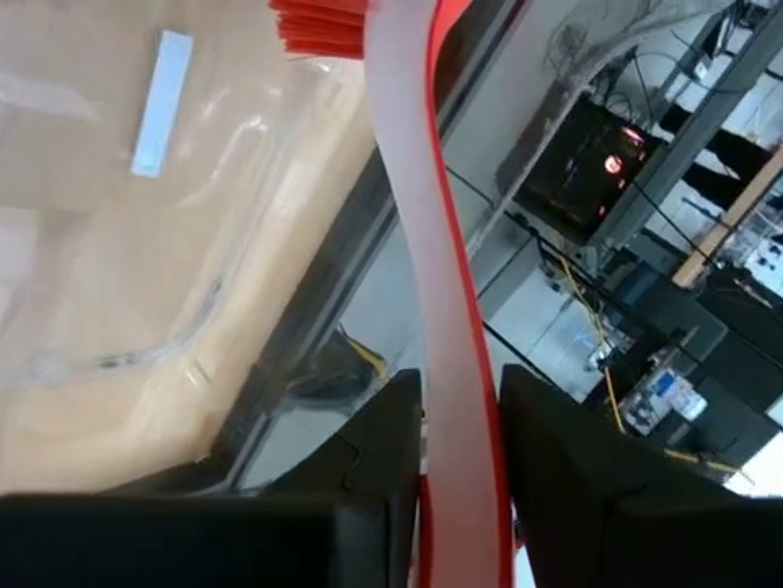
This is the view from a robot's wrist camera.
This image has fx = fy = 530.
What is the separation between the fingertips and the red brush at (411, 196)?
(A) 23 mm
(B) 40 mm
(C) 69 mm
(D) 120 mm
B
